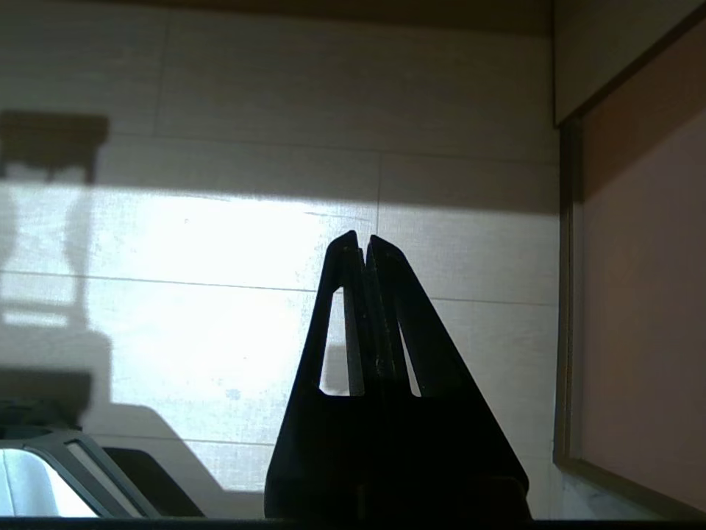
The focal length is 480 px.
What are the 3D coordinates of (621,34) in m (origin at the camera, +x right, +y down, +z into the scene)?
(0.299, -0.257, 0.543)

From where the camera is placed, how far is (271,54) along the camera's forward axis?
663mm

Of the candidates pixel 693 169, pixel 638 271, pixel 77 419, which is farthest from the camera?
pixel 77 419

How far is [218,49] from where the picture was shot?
0.656 m

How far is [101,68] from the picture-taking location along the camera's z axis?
25.06 inches

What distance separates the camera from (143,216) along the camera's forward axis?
616mm

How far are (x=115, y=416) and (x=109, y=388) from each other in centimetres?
3.6

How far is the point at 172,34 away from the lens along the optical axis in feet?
2.139

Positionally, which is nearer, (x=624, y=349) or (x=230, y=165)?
(x=624, y=349)

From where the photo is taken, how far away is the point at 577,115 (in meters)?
0.638

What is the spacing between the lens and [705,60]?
44.6cm

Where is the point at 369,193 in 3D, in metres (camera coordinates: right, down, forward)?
(0.021, -0.097, 0.648)

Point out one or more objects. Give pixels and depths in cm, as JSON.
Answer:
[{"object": "reddish panel", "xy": [686, 294], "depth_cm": 45.5}]

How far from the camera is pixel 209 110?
64.3cm

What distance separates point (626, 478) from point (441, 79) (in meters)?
0.540

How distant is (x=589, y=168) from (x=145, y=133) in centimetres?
58.5

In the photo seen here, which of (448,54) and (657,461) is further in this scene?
(448,54)

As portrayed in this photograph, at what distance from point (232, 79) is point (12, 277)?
39.2 cm
